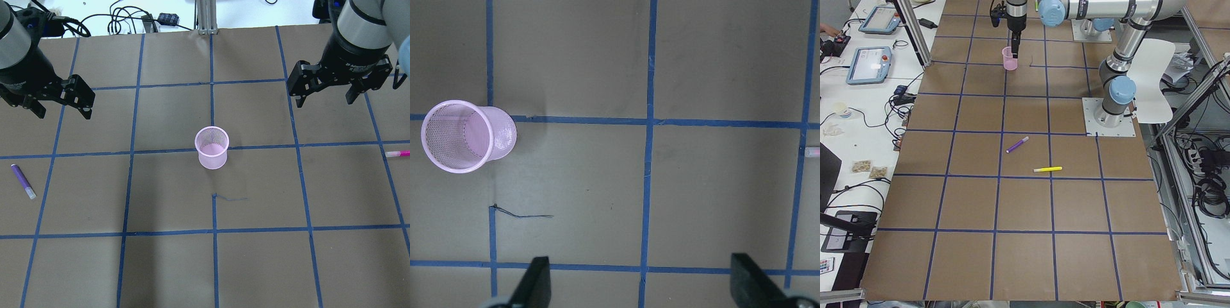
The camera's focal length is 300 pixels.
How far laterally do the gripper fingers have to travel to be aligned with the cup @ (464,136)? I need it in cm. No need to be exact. About 25cm to the left, I think.
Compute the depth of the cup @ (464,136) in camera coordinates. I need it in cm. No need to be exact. 46cm.
